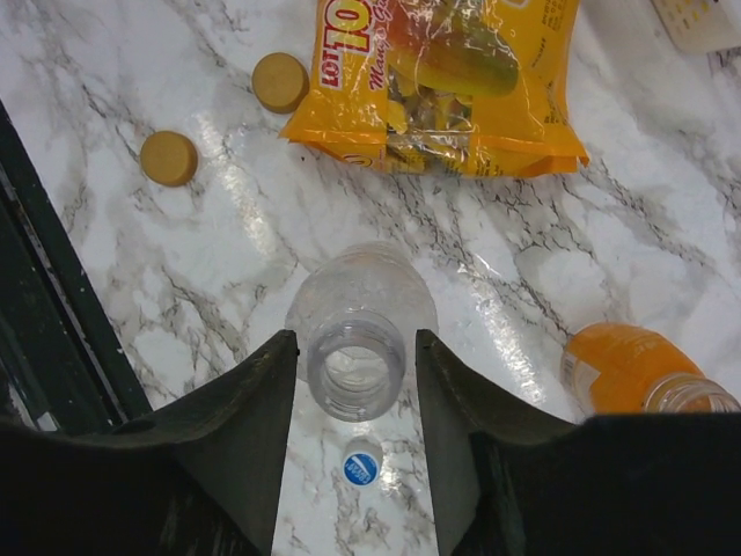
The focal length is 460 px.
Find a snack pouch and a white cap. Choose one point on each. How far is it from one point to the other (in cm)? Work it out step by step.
Snack pouch: pixel (428, 86), depth ≈ 26.3 cm
White cap: pixel (364, 454), depth ≈ 33.3 cm
Difference across the image ≈ 24.4 cm
Depth difference = 33.3 - 26.3 = 7.0 cm
Straight-line distance = √(difference across the image² + depth difference²) = √(24.4² + 7.0²) = 25.4 cm
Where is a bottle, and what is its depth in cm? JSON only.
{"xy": [618, 367], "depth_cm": 25.5}
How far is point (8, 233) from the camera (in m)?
0.362
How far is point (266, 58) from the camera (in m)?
0.320
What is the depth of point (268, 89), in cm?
32.1
